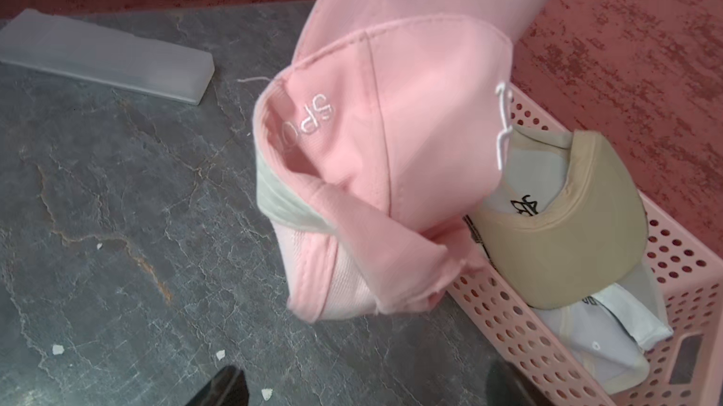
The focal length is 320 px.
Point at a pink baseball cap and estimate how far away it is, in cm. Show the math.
Location: (376, 123)
Opposite edges: (289, 66), (498, 137)
Size in pixels = √((498 − 289)² + (137 − 66)²) = 221 px
Physical size ≈ 9.8 cm
Depth = focal length × physical size ÷ size in pixels = 320 × 9.8 ÷ 221 = 14.2 cm
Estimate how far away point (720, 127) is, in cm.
35.2
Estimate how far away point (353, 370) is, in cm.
28.3
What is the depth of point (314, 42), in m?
0.13
